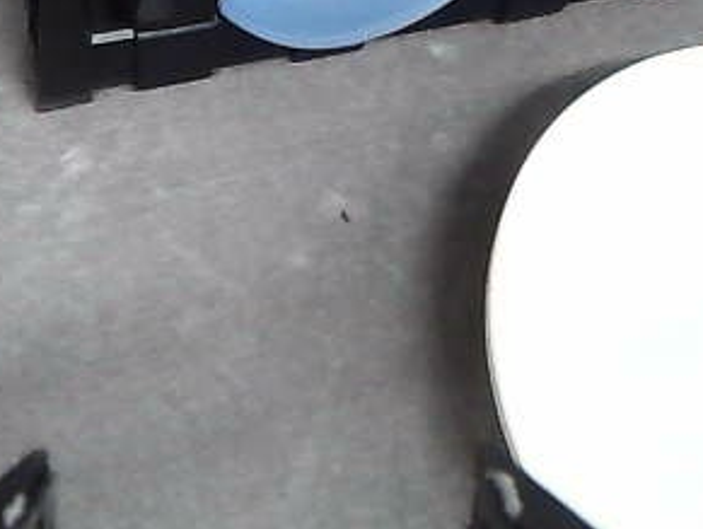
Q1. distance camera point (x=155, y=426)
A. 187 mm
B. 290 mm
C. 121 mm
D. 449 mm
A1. B. 290 mm

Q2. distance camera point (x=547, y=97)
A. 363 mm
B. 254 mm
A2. A. 363 mm

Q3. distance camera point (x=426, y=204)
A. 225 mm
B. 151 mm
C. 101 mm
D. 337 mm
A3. D. 337 mm

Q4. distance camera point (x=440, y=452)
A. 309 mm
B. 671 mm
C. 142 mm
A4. A. 309 mm

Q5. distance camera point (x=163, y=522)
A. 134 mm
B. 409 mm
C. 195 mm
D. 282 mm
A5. D. 282 mm

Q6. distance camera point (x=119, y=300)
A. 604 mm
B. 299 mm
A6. B. 299 mm

